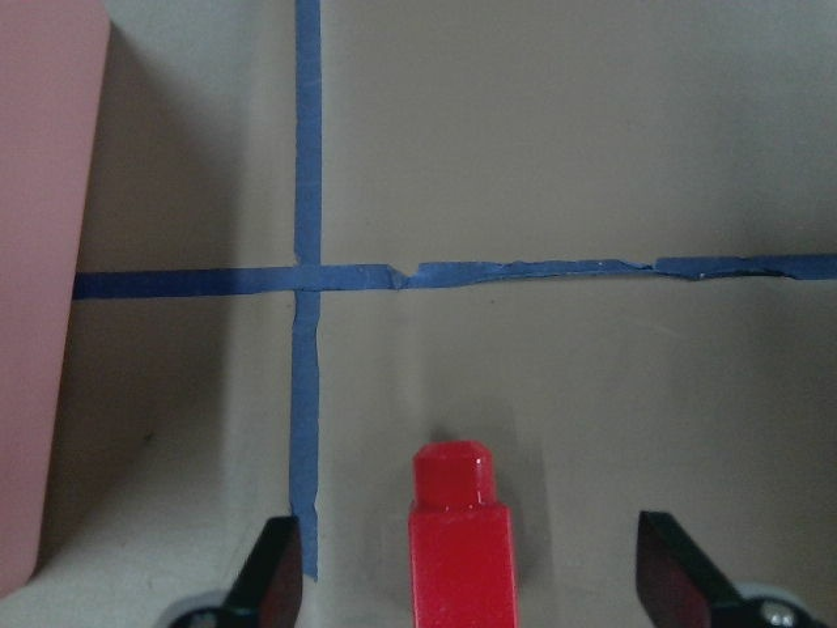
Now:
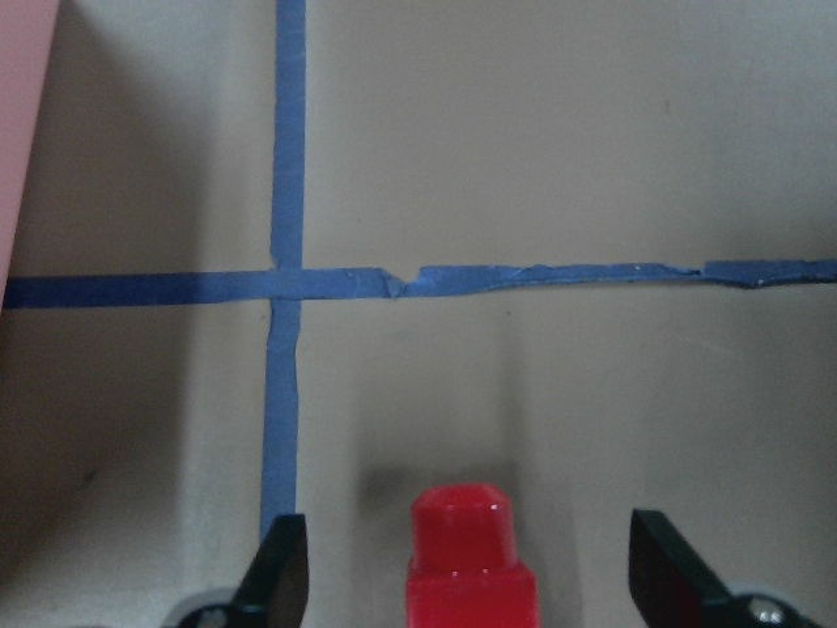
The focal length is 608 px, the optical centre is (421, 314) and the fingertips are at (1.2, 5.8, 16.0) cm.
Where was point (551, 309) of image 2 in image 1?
[528, 298]
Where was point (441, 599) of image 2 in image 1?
[435, 529]
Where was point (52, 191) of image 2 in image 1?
[110, 199]
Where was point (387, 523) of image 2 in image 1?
[394, 472]
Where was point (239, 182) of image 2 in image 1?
[267, 190]
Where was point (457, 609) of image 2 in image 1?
[448, 535]
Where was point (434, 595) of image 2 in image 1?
[430, 526]
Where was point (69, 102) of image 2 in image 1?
[121, 124]
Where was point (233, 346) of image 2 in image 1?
[264, 330]
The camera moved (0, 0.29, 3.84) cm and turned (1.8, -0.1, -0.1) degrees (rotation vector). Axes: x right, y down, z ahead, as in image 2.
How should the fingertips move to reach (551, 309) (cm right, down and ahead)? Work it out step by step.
Same point in image 1: (528, 298)
Lens distortion: small
Corrected for the turn = (528, 298) rotated by (-1.8, 0.1, 0.1) degrees = (529, 317)
Shift in x = 529 - 551 = -22 px
Pixels from centre = 529 - 421 = 108 px
Depth = (focal length × move right - pixels from centre × move ahead) / shift = (608 × 0 - 108 × 3.84) / (-22) = (0 - 414.72) / (-22) = -414.72 / (-22) = 18.9 cm
Right of the camera = (x - centre x) × depth / focal length = (551 - 421) × 18.9 / 608 = 4.0 cm
Down from the camera = (y - centre y) × depth / focal length = (309 - 314) × 18.9 / 608 = -0.2 cm
Offset = (right, down, depth) - fingertips = (4.0, -0.2, 18.9) - (1.2, 5.8, 16.0) = (2.8, -6.0, 2.9) cm
Between the fingers? no
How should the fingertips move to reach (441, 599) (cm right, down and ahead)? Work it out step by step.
Same point in image 1: (435, 529)
Lens distortion: small
Corrected for the turn = (435, 529) rotated by (-1.8, 0.1, 0.1) degrees = (436, 551)
Shift in y = 551 - 599 = -48 px
Pixels from centre = 551 - 314 = 237 px
Depth = (focal length × move down - pixels from centre × move ahead) / shift = (608 × 0.29 - 237 × 3.84) / (-48) = (176.32 - 910.08) / (-48) = -733.76 / (-48) = 15.3 cm
Right of the camera = (x - centre x) × depth / focal length = (441 - 421) × 15.3 / 608 = 0.5 cm
Down from the camera = (y - centre y) × depth / focal length = (599 - 314) × 15.3 / 608 = 7.2 cm
Offset = (right, down, depth) - fingertips = (0.5, 7.2, 15.3) - (1.2, 5.8, 16.0) = (-0.7, 1.4, -0.7) cm
Between the fingers? maybe
